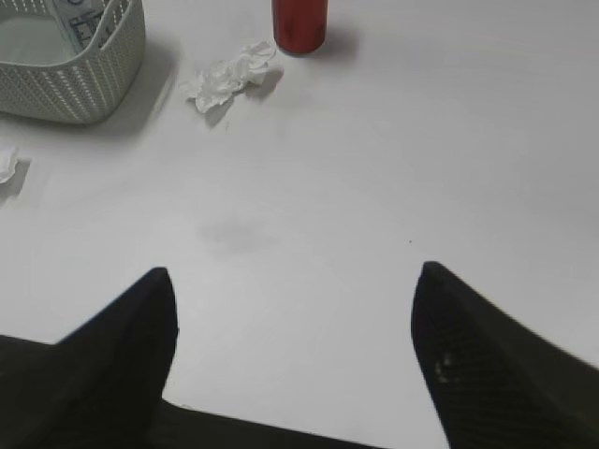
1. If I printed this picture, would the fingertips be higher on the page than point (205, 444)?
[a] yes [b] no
a
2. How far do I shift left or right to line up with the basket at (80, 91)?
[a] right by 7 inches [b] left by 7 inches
b
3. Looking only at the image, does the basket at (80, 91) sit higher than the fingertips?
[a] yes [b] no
a
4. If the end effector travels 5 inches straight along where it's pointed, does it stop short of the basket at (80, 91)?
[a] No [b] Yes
b
